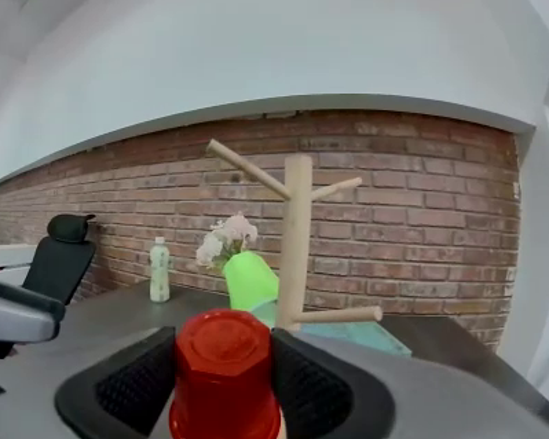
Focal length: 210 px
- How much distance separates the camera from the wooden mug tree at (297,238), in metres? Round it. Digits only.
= 0.16
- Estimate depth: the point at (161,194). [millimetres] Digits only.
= 807
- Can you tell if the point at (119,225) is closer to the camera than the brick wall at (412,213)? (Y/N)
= N
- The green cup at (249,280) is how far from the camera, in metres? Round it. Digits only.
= 0.20
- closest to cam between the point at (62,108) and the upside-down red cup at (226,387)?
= upside-down red cup at (226,387)
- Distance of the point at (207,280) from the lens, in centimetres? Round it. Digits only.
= 77
